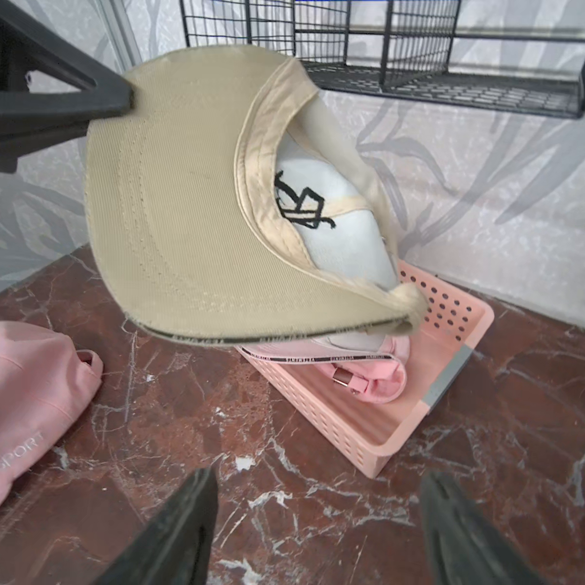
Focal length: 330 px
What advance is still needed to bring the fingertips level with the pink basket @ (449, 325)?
11.5 inches.

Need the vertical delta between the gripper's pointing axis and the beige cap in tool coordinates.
Up 0.8 inches.

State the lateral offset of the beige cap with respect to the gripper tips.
Left 2.2 inches.

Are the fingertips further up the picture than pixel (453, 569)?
Yes.

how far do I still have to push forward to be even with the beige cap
3.7 inches.

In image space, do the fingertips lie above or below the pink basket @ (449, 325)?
Below.

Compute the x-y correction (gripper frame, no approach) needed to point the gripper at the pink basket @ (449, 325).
Right 6.4 inches and down 5.1 inches.

